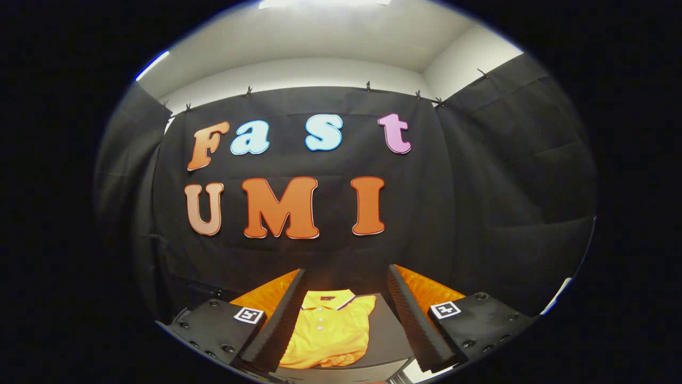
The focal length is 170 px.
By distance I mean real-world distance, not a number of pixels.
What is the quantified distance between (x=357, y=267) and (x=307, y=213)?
1.349 feet

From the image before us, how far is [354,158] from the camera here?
92.5cm

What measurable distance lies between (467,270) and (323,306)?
38.05 inches

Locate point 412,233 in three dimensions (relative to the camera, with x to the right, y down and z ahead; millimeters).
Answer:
(385, 229, 933)

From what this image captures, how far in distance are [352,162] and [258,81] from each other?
3.984ft

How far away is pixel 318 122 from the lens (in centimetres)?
92.5

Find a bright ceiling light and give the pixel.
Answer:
[325, 2]

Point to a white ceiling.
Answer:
(319,37)

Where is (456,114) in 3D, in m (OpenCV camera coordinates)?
(0.831, -0.727, 0.966)

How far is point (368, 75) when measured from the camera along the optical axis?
3.949 feet

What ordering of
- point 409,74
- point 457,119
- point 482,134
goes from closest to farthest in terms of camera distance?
point 482,134
point 457,119
point 409,74

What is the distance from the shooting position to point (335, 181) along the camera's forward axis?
2.915ft

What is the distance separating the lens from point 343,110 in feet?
3.20

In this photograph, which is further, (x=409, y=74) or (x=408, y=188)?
(x=409, y=74)

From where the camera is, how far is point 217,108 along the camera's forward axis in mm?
850

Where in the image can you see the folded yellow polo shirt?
[330,330]

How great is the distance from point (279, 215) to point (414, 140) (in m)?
0.98

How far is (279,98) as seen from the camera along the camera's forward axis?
919 millimetres

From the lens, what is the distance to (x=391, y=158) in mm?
982

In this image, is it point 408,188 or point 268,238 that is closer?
point 268,238

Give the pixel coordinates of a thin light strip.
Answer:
(152, 65)
